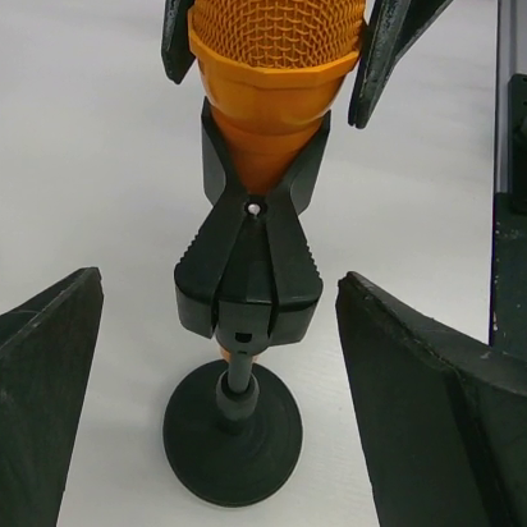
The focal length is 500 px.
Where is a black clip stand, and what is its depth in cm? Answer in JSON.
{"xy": [247, 278], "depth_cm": 12.9}
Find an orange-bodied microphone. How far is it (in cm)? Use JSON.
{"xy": [275, 15], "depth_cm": 11.3}
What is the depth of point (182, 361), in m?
0.427
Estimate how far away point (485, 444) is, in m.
0.067
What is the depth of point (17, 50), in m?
0.635
